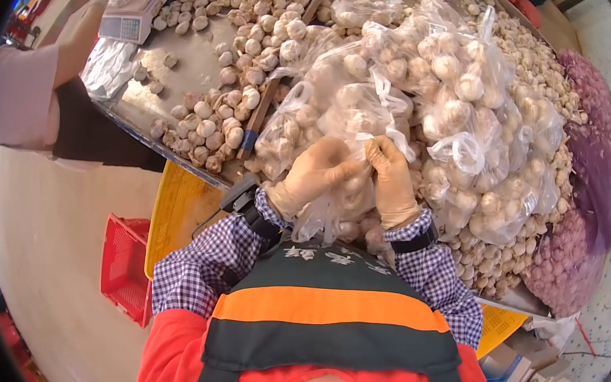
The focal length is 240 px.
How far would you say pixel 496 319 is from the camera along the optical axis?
0.767 m

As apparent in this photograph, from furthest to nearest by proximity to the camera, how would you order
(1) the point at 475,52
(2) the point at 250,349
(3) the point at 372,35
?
(3) the point at 372,35
(1) the point at 475,52
(2) the point at 250,349

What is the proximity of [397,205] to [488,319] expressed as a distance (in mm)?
1113

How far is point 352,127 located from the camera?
40.3 cm

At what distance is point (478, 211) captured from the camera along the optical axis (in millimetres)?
374

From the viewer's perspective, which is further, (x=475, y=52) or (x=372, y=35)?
(x=372, y=35)

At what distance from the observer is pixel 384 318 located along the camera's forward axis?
20.1 cm

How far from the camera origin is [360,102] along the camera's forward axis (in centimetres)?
40.0

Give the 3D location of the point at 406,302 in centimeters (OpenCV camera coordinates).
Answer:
(10.4, 12.2, 22.1)

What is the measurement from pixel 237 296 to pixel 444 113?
0.397m

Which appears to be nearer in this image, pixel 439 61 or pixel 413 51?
pixel 439 61

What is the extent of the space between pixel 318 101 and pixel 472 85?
1.047ft

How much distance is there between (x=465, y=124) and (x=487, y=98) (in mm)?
72

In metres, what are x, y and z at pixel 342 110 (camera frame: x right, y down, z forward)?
(0.066, -0.148, 0.420)

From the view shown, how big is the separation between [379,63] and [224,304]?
437 millimetres

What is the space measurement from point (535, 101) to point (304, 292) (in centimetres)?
56.3

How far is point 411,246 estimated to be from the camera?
1.101 ft

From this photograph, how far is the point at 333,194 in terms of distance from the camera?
401 mm

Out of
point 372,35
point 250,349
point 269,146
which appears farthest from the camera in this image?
point 269,146

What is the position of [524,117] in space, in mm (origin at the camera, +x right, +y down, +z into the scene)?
(449, -154, 326)

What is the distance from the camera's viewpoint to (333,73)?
0.412 metres

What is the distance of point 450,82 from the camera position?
33.8cm

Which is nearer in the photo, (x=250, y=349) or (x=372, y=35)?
(x=250, y=349)
